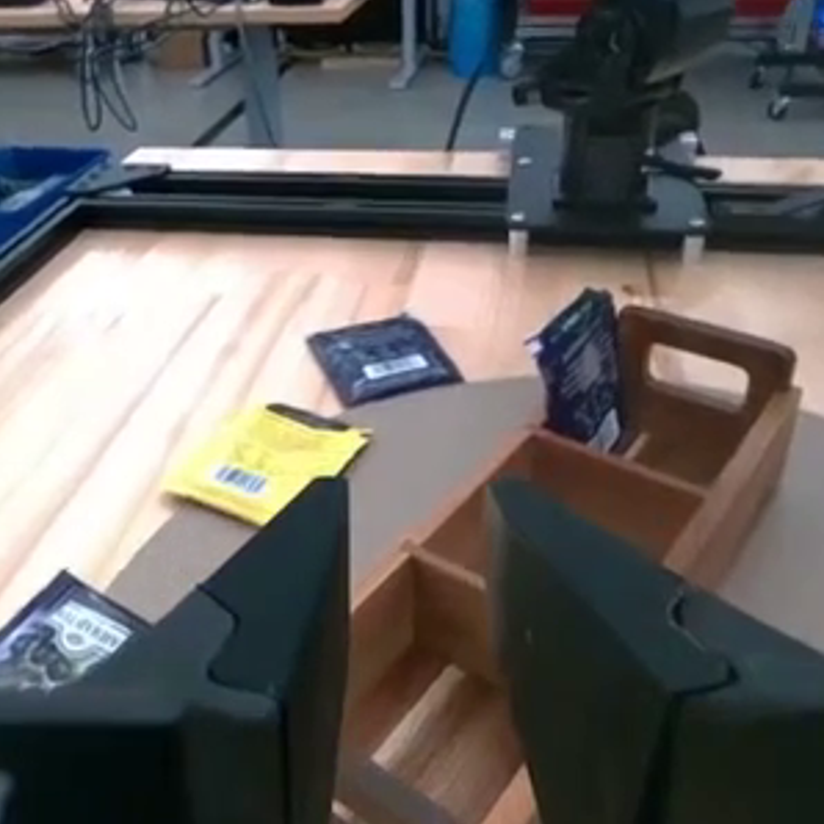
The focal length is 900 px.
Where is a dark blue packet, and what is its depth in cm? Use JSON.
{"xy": [377, 358], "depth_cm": 46.6}
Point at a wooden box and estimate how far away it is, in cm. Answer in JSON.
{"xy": [446, 689], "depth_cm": 27.8}
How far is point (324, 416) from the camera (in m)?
0.43
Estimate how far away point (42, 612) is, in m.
0.32
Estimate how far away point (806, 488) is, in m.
0.36
